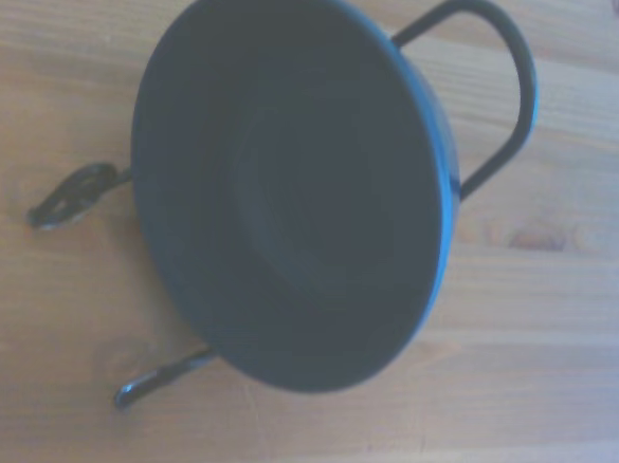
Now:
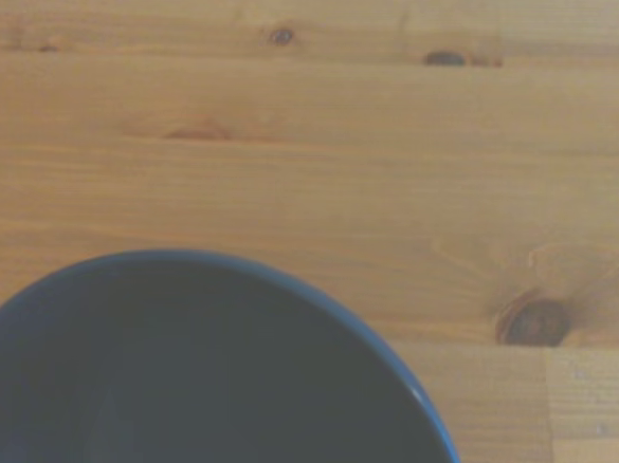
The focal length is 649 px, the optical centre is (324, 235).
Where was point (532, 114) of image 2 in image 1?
out of view
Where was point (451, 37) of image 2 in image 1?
out of view
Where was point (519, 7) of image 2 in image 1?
out of view
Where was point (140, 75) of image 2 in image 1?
out of view
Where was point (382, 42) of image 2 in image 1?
out of view
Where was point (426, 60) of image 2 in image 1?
out of view
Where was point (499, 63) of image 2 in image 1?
out of view
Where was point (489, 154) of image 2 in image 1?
out of view
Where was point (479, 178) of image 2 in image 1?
out of view
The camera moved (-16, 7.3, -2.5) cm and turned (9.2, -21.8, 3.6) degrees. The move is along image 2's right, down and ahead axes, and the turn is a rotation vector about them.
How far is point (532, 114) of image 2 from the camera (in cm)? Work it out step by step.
Match in image 1: out of view, so can't triangulate
Estimated depth ~ 30.7 cm
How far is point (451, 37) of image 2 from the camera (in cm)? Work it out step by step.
Match in image 1: out of view, so can't triangulate
Estimated depth ~ 32.4 cm
